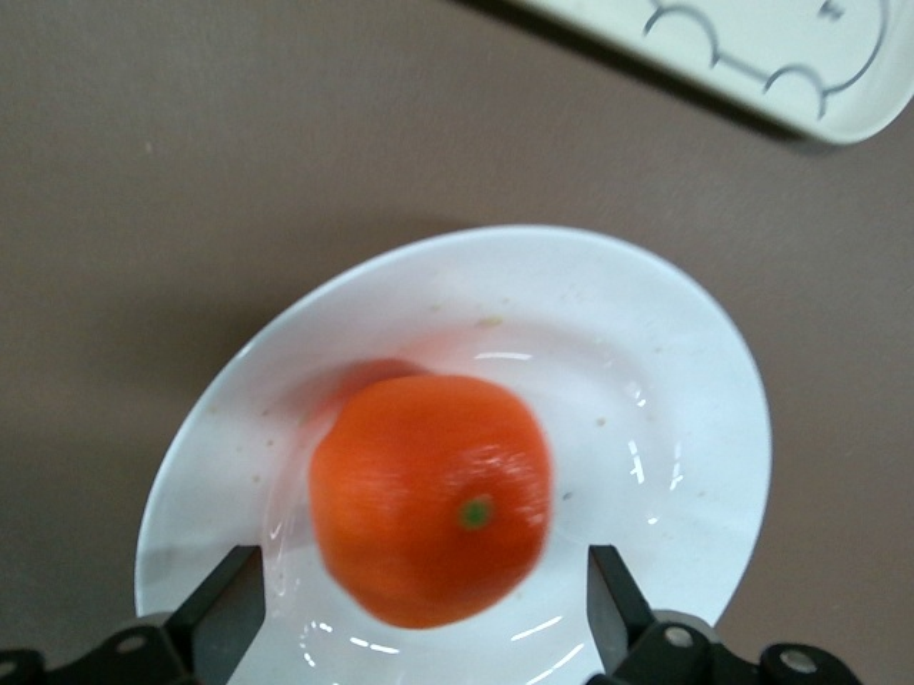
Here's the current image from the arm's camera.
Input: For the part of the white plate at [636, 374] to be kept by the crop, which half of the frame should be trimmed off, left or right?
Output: left
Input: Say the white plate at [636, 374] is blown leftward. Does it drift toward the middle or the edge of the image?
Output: the middle
